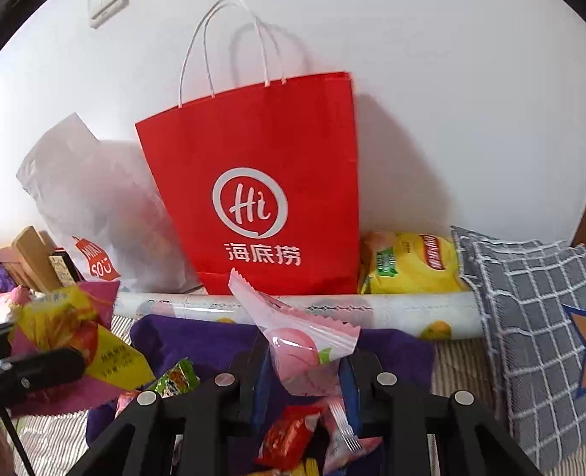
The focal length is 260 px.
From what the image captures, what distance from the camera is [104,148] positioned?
0.288m

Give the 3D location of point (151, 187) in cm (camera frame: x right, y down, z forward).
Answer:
(-22.1, -8.4, 36.2)

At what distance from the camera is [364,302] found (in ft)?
0.899

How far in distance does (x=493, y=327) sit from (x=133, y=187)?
0.485 m

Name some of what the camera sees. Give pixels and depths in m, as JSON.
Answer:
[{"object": "pink plastic snack packet", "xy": [304, 347], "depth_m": 0.092}, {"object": "upright red paper bag", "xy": [258, 185], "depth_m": 0.251}, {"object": "cloth", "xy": [191, 342], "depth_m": 0.300}]

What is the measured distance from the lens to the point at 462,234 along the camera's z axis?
0.326 meters

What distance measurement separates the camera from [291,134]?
0.690 ft

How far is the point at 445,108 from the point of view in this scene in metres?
0.256

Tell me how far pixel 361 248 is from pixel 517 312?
22.7 centimetres

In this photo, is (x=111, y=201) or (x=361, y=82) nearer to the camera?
(x=361, y=82)

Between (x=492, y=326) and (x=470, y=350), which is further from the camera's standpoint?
(x=470, y=350)

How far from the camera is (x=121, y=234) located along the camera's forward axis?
0.996ft

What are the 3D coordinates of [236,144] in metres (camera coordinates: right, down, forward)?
(-0.053, -0.088, 0.228)

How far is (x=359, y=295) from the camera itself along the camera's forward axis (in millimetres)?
287

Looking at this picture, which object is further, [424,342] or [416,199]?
[416,199]

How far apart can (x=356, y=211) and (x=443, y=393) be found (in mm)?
216

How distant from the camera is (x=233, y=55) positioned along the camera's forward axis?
264 mm
